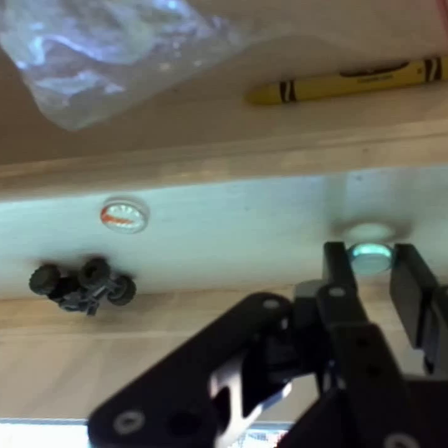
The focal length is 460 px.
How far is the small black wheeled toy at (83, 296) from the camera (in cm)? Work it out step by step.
Actual size ≈ 2.0 cm
Edge pixels: (80, 269), (86, 314)
Size in pixels = √((86 - 80)² + (314 - 269)²) = 45 px
Depth = focal length · actual size / size in pixels = 460 · 2.0 / 45 = 20.4 cm
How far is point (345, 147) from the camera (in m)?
0.143
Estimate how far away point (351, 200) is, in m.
0.149
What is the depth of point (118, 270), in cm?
20.1
